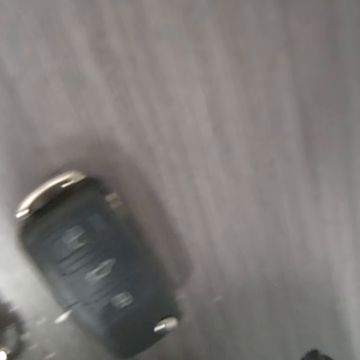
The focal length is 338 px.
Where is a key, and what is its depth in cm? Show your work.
Location: (100, 261)
Edges: (45, 181), (151, 346)
Apparent size = sqrt((151 - 45)**2 + (346 - 181)**2) = 196 px
Real size ~ 6.7 cm
Depth = focal length * real size / apparent size = 338 * 6.7 / 196 = 11.6 cm
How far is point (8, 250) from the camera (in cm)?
11.5
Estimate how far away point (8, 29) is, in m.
0.093
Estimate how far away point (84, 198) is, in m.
0.105
